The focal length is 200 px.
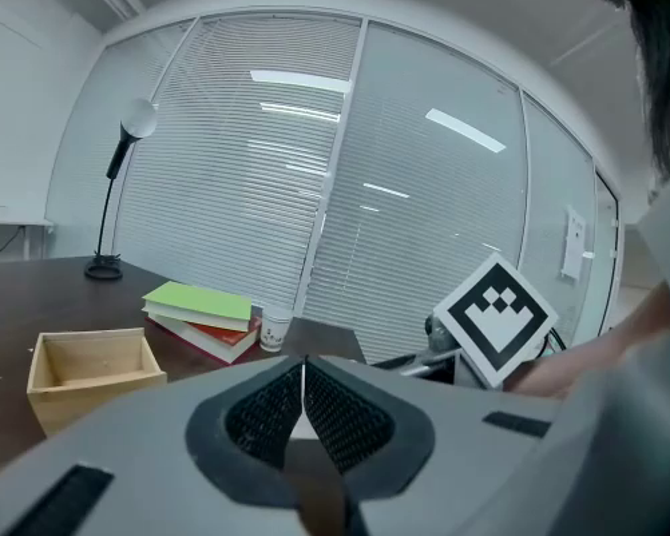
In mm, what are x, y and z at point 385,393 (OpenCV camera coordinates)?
(21, 50, 74)

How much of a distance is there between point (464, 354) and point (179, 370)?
1.336ft

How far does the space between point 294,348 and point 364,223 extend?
56.3 centimetres

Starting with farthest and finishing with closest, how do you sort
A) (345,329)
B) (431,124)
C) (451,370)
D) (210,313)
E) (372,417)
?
(431,124), (345,329), (210,313), (451,370), (372,417)

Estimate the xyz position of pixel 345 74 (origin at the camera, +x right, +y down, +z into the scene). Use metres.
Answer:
(0.086, -0.930, 0.742)

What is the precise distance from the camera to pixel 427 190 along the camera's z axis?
0.845 m

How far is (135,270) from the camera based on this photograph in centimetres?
58.9

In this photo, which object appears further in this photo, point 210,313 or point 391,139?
point 391,139

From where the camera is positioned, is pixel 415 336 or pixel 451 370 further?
pixel 415 336

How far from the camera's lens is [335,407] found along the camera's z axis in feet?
0.279

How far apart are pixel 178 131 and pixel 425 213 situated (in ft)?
4.119

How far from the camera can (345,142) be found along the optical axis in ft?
2.573

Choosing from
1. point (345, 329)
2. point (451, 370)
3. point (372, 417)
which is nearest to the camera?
point (372, 417)

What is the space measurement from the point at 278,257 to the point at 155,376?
0.676 metres

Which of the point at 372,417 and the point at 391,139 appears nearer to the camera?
the point at 372,417

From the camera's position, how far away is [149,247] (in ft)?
2.442

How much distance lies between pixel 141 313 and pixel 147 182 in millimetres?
787

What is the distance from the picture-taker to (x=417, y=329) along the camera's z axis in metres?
0.914

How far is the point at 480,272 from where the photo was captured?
0.128 meters

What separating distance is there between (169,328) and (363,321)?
72.7 centimetres

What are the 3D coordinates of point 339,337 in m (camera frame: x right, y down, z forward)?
(0.016, 0.228, 0.646)

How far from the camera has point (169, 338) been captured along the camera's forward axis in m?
0.339

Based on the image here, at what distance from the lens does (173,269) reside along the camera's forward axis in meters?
0.772
